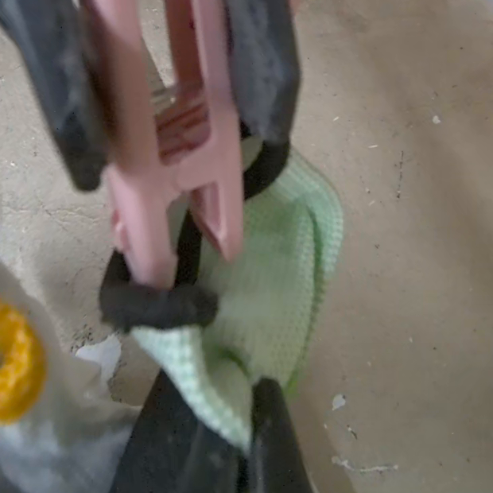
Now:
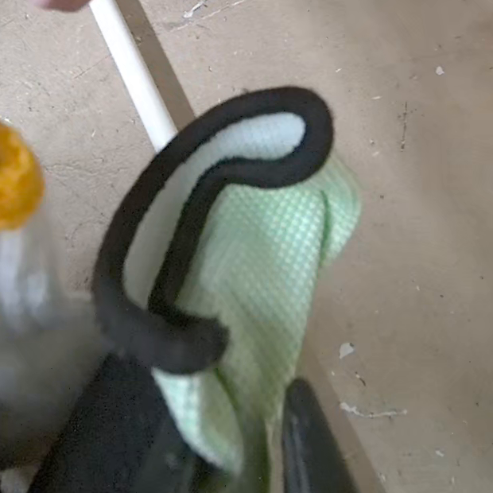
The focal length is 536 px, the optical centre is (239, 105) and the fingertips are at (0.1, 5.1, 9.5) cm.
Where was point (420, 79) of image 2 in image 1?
[416, 127]
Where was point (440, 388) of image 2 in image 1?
[432, 443]
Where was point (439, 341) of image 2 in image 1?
[431, 395]
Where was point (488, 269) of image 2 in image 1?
[481, 322]
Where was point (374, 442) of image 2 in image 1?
out of view
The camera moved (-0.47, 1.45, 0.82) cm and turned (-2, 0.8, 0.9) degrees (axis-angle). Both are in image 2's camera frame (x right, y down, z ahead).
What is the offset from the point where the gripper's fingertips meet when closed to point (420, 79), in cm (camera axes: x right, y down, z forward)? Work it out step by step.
Match in image 1: (416, 127)
Lens distortion: small, but non-square pixels can throw off triangulation
Estimated depth ~ 32.0 cm
Right of the camera = (x - centre x) * depth / focal length = (420 - 239) * 32.0 / 536 = 10.8 cm
Down from the camera = (y - centre y) * depth / focal length = (79 - 105) * 32.0 / 536 = -1.6 cm
From the fingertips = (right, down, depth) - fingertips = (10.8, -1.6, 32.0) - (0.1, 5.1, 9.5) = (10.7, -6.7, 22.5) cm
Is that point where the fingertips would close? no
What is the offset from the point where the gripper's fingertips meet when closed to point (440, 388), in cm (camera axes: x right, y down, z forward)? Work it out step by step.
Match in image 1: (432, 443)
Lens distortion: small, but non-square pixels can throw off triangulation
Estimated depth ~ 24.3 cm
Right of the camera ~ 9.1 cm
Down from the camera ~ 12.0 cm
From the fingertips = (right, down, depth) - fingertips = (9.1, 12.0, 24.3) - (0.1, 5.1, 9.5) = (9.0, 6.9, 14.8) cm
Is that point where the fingertips would close? no
